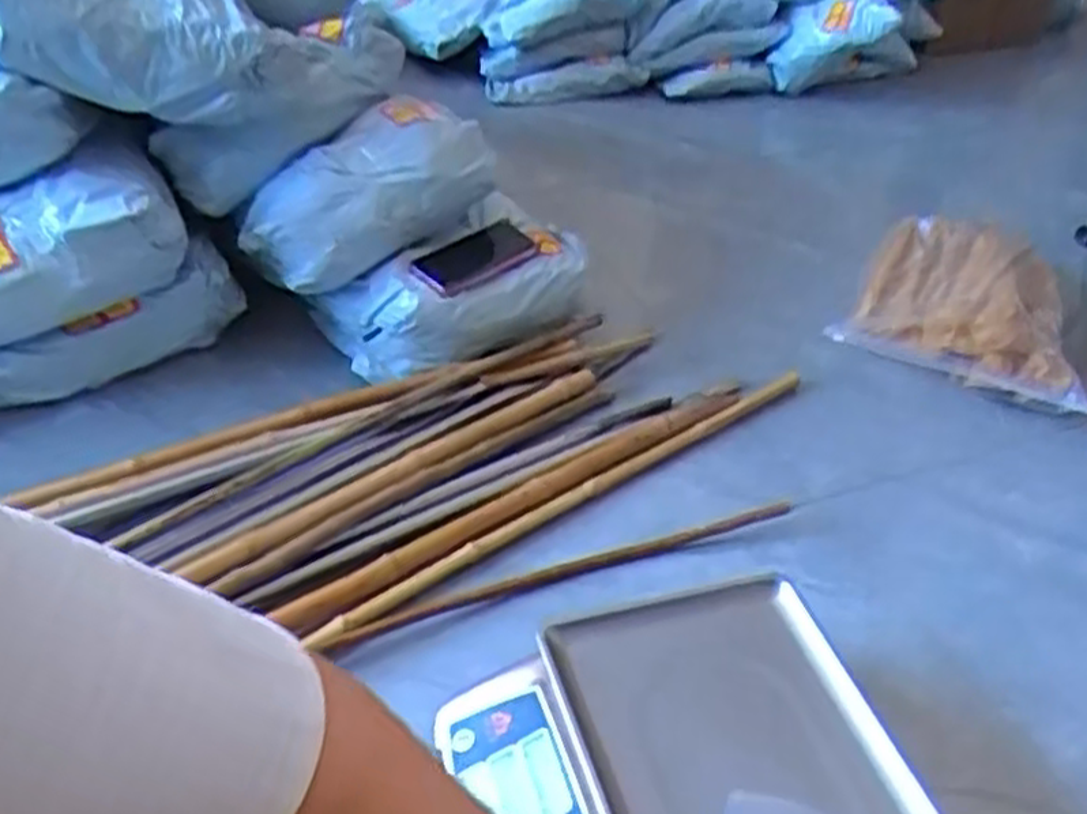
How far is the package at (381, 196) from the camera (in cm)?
130.2
